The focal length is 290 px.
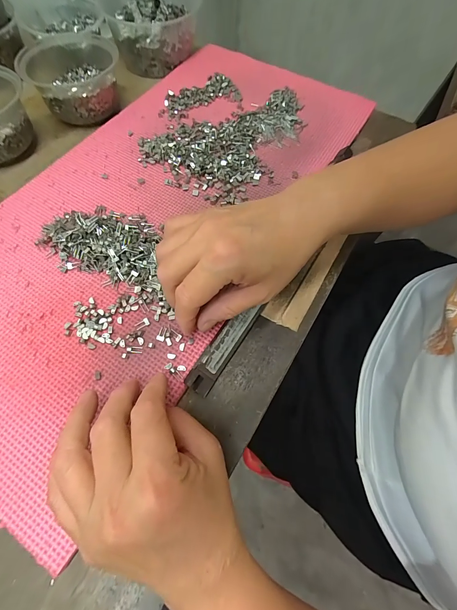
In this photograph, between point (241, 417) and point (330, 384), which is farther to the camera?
point (330, 384)

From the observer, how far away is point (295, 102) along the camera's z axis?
1.205 ft

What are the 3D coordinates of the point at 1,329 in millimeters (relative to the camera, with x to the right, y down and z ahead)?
(-188, 20, 231)

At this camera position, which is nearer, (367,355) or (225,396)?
(225,396)

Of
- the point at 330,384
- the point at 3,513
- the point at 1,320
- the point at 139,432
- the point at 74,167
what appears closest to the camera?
the point at 139,432

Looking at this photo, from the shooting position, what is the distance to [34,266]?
259mm

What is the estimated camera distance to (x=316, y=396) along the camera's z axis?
0.362 m

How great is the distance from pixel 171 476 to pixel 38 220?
27.3cm

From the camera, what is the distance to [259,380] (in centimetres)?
24.3

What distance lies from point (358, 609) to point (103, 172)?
108.9cm

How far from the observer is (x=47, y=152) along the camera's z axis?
338 mm

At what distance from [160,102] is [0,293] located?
0.997ft

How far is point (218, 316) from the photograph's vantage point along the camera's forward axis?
216mm

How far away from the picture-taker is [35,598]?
0.180 m

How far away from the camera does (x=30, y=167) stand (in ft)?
1.076

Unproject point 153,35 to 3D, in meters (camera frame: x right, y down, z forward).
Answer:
(-0.102, -0.366, 0.372)

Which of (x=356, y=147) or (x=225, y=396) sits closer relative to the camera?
(x=225, y=396)

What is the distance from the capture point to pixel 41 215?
0.926 feet

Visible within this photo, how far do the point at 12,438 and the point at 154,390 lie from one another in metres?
0.114

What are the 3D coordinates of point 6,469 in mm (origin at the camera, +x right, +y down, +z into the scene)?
(-151, 111, 193)

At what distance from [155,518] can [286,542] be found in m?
0.836

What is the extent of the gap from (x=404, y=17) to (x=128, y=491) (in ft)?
3.913

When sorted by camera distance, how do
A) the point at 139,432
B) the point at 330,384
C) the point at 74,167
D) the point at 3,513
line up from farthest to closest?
the point at 330,384
the point at 74,167
the point at 3,513
the point at 139,432
